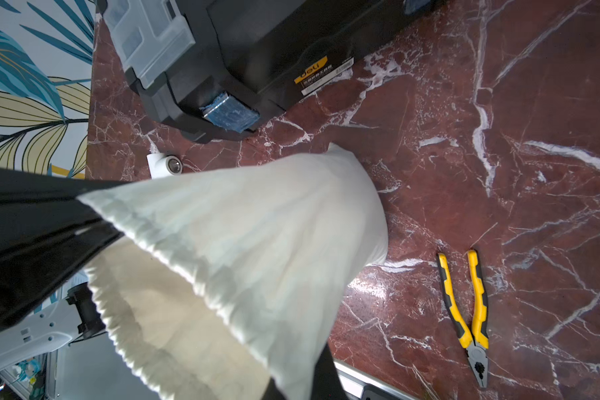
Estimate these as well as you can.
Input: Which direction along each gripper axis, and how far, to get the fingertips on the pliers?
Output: right by 23.5 centimetres, down by 21.9 centimetres, forward by 13.3 centimetres
